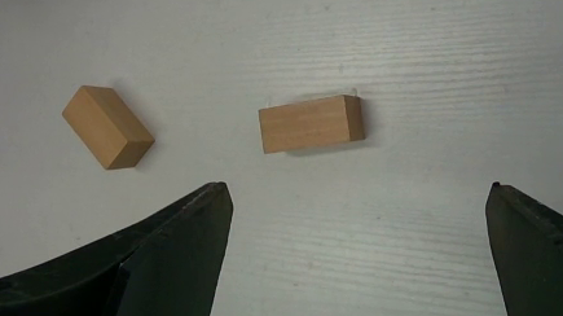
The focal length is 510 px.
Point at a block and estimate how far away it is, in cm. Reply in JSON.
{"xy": [96, 112], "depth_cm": 30.7}
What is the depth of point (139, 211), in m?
0.326
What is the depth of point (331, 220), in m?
0.285
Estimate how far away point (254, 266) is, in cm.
30.0
